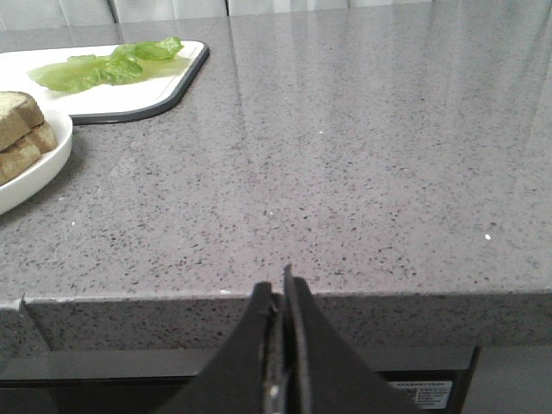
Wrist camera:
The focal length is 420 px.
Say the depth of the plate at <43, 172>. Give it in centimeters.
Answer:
27.2 cm
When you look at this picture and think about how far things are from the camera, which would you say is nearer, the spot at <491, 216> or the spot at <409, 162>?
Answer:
The spot at <491, 216>
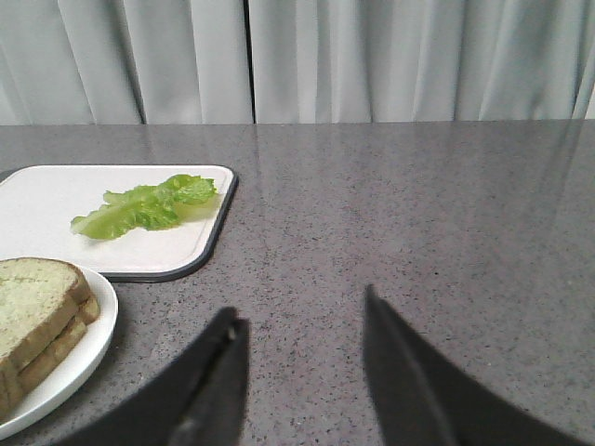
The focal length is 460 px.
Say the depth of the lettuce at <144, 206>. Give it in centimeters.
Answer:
51.0 cm
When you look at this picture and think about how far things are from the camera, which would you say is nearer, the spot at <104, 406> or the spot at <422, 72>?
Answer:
The spot at <104, 406>
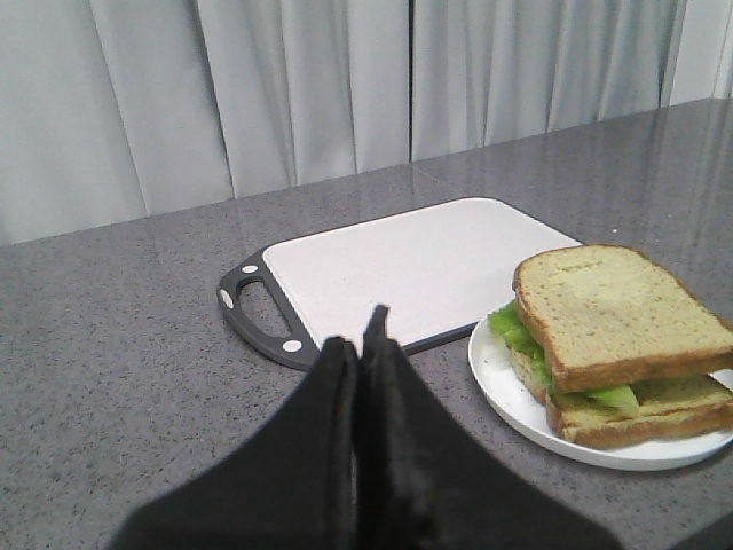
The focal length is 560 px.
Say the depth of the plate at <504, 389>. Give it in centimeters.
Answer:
39.8 cm
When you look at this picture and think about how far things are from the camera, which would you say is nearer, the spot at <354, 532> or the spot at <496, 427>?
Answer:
The spot at <354, 532>
